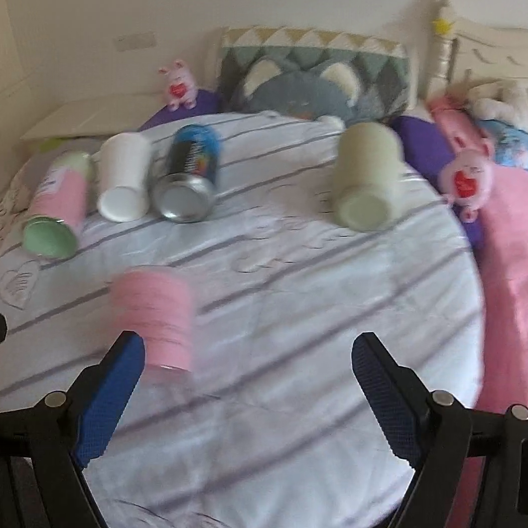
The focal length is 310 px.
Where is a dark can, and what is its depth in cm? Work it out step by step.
Position in the image: (183, 195)
Opposite edges: (163, 170), (216, 176)
Size in pixels = √((216 - 163)² + (176 - 170)²) = 53 px
True size ≈ 5.1 cm
Depth = focal length × true size / size in pixels = 310 × 5.1 / 53 = 29.8 cm
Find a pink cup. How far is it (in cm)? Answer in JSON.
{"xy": [150, 299], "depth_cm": 18.3}
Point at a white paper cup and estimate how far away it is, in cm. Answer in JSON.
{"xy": [125, 156], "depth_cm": 29.8}
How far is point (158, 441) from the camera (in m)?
0.167
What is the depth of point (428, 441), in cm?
5.6
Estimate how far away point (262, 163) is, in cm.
37.1
